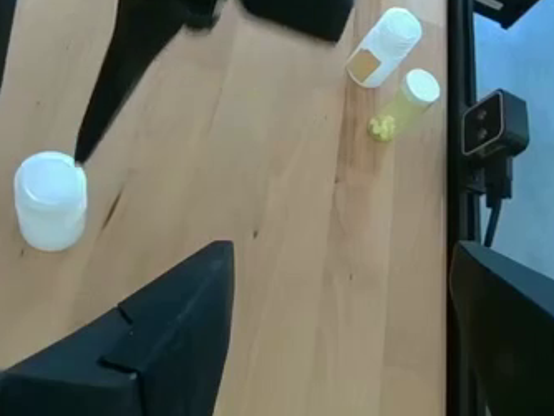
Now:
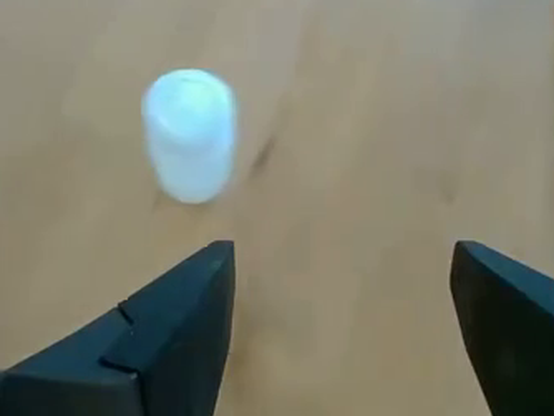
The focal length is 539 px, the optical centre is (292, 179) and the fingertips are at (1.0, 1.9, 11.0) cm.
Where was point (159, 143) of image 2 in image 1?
[26, 210]
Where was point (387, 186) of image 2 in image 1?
[211, 228]
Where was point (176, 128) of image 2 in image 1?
[42, 198]
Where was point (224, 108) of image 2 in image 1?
[82, 182]
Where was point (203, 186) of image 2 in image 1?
[63, 238]
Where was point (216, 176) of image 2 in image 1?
[74, 230]
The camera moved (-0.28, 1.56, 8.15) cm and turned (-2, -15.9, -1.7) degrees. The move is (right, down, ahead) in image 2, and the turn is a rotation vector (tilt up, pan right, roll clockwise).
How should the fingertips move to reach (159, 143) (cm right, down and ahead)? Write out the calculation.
In image 1: (26, 210)
Lens distortion: small
With the camera's turn undone = (26, 210) rotated by (2, 15.9, 1.7) degrees = (193, 184)
Parallax in y = 184 - 143 = 41 px
Pixels from centre = 184 - 179 = 5 px
Depth = (focal length * move down - pixels from centre * move ahead) / parallax = (539 * 1.56 - 5 * 8.15) / 41 = (840.84 - 40.75) / 41 = 800.09 / 41 = 19.5 cm
Right of the camera = (x - centre x) * depth / focal length = (159 - 292) * 19.5 / 539 = -4.8 cm
Down from the camera = (y - centre y) * depth / focal length = (143 - 179) * 19.5 / 539 = -1.3 cm
Offset = (right, down, depth) - fingertips = (-4.8, -1.3, 19.5) - (1.0, 1.9, 11.0) = (-5.8, -3.2, 8.5) cm
Between the fingers? no
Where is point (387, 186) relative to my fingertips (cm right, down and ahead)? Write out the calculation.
In image 1: (211, 228)
Lens distortion: small
With the camera's turn undone = (211, 228) rotated by (2, 15.9, 1.7) degrees = (360, 209)
Parallax in x = 360 - 387 = -27 px
Pixels from centre = 360 - 292 = 68 px
Depth = (focal length * move right - pixels from centre * move ahead) / parallax = (539 * (-0.28) - 68 * 8.15) / (-27) = (-150.92 - 554.2) / (-27) = -705.12 / (-27) = 26.1 cm
Right of the camera = (x - centre x) * depth / focal length = (387 - 292) * 26.1 / 539 = 4.6 cm
Down from the camera = (y - centre y) * depth / focal length = (186 - 179) * 26.1 / 539 = 0.3 cm
Offset = (right, down, depth) - fingertips = (4.6, 0.3, 26.1) - (1.0, 1.9, 11.0) = (3.6, -1.6, 15.1) cm
Between the fingers? no
